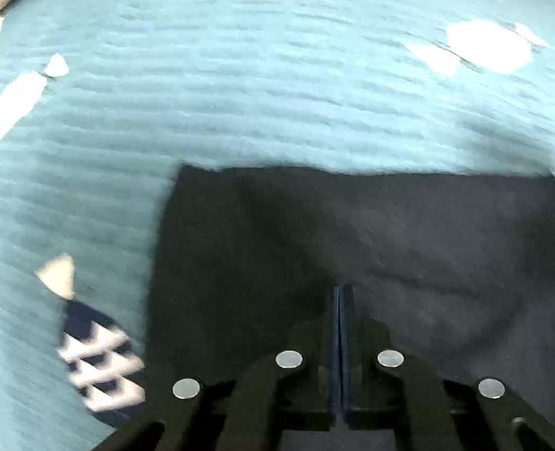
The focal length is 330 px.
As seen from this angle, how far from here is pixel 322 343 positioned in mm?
91

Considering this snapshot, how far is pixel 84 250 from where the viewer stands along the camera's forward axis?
0.212m

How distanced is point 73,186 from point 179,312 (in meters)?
0.133

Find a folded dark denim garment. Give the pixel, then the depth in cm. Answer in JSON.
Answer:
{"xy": [373, 253], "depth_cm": 18.3}

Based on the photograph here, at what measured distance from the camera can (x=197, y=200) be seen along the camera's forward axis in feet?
0.690

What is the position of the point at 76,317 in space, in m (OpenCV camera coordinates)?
(-0.151, 0.067, 0.204)

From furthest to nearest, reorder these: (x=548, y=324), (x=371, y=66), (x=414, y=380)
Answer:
(x=371, y=66) > (x=548, y=324) > (x=414, y=380)

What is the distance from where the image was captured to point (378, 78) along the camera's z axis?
8.80 inches

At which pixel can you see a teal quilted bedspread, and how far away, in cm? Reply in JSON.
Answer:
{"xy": [282, 72], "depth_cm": 23.0}

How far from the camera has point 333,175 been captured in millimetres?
206

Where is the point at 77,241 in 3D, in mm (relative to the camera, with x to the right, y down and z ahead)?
(-151, 13, 213)

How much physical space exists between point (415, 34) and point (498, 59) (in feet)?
0.282

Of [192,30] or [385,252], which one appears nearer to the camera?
[385,252]

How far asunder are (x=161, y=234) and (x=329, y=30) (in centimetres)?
20.8

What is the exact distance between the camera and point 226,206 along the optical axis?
0.680 ft

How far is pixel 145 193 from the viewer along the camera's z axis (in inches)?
8.50

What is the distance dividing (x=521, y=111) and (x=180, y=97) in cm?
28.2

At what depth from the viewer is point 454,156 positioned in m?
0.203

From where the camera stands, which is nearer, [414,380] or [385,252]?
[414,380]
